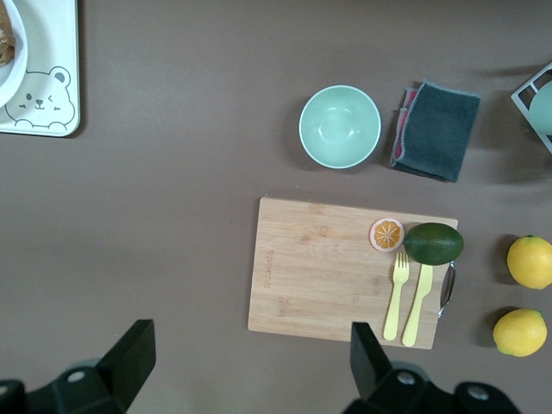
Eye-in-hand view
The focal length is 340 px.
1. How much distance separates the camera from the spot at x=44, y=375? Tell me briefly.
Around 629 millimeters.
2. Checking: how far is the spot at x=313, y=272 from my camera right now? Tell me briefly.
I'd say 568 millimeters.
3. depth from camera for the spot at x=107, y=363
Tell me briefly.
I'd say 114 millimeters.
